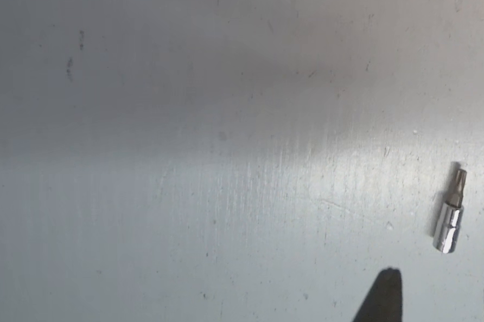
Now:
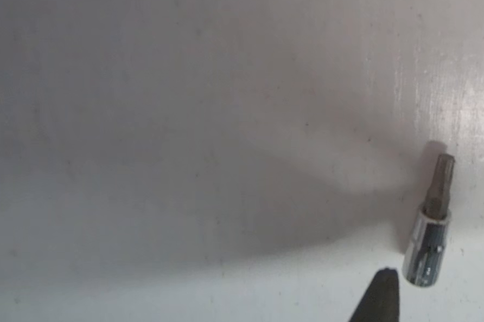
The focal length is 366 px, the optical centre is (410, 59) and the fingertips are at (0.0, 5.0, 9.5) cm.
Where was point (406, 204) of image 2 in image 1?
[435, 201]
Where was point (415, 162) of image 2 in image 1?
[442, 174]
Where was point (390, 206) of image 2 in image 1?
[426, 202]
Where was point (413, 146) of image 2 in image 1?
[442, 164]
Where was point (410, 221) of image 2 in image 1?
[438, 211]
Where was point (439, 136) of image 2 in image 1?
[457, 158]
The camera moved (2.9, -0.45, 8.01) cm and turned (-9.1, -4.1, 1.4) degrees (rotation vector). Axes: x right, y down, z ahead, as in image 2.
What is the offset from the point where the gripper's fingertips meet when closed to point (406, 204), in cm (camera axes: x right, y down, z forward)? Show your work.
Match in image 1: (435, 201)
Lens distortion: small
With the camera's turn undone = (435, 201) rotated by (9.1, 4.1, -1.4) degrees = (462, 137)
Shift in y = 137 - 204 = -67 px
Pixels from centre = 137 - 59 = 78 px
Depth = (focal length * move down - pixels from centre * move ahead) / shift = (366 * (-0.45) - 78 * 8.01) / (-67) = (-164.7 - 624.78) / (-67) = -789.48 / (-67) = 11.8 cm
Right of the camera: about -0.2 cm
Down from the camera: about 4.4 cm
Offset = (right, down, depth) - fingertips = (-0.2, 4.4, 11.8) - (0.0, 5.0, 9.5) = (-0.2, -0.6, 2.3) cm
If I closed now, would that point be between the fingertips? no
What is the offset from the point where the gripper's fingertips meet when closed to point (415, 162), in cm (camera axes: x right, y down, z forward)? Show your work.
Match in image 1: (442, 174)
Lens distortion: small
With the camera's turn undone = (442, 174) rotated by (9.1, 4.1, -1.4) degrees = (469, 112)
Shift in x = 469 - 415 = 54 px
Pixels from centre = 469 - 410 = 59 px
Depth = (focal length * move right - pixels from centre * move ahead) / shift = (366 * 2.9 - 59 * 8.01) / 54 = (1061.4 - 472.59) / 54 = 588.81 / 54 = 10.9 cm
Right of the camera: about 0.1 cm
Down from the camera: about 2.9 cm
Offset = (right, down, depth) - fingertips = (0.1, 2.9, 10.9) - (0.0, 5.0, 9.5) = (0.1, -2.1, 1.4) cm
If I closed now, would that point be between the fingertips? no
